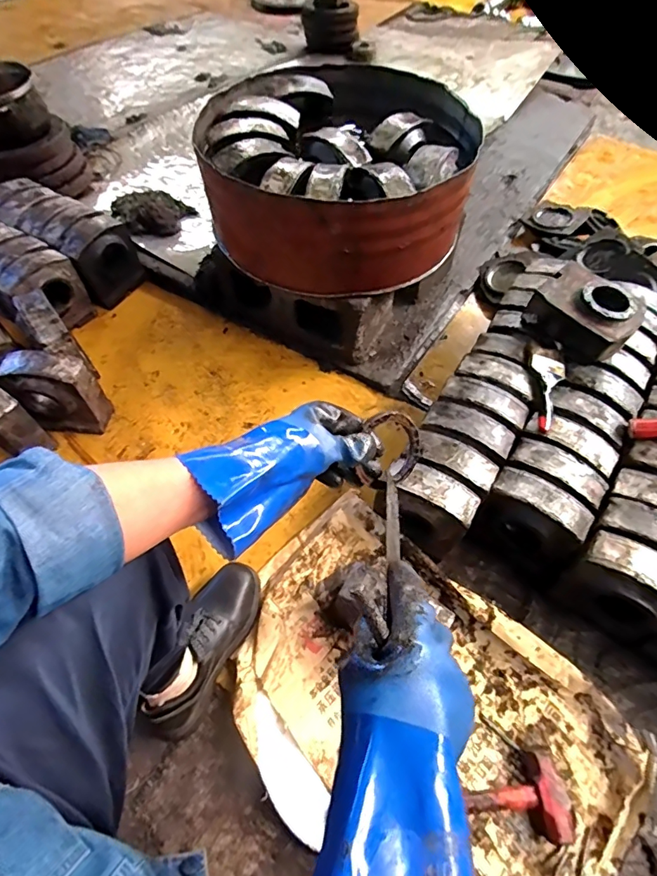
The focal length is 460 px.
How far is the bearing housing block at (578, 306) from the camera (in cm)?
90.7
